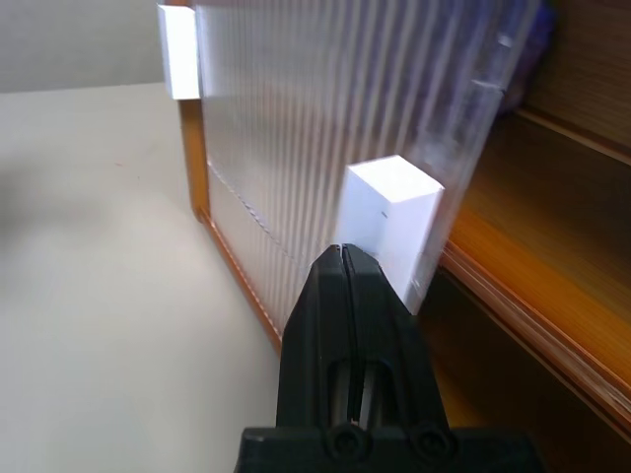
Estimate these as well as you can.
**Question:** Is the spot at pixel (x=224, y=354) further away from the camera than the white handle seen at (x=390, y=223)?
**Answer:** Yep

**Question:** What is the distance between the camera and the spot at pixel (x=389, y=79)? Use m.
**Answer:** 0.111

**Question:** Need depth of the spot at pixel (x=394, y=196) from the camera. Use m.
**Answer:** 0.090

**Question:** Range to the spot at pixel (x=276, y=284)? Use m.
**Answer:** 0.198

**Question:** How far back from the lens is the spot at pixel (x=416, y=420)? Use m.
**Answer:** 0.064

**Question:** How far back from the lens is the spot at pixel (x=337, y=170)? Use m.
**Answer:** 0.128

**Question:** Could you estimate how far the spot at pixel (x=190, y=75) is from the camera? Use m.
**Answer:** 0.250

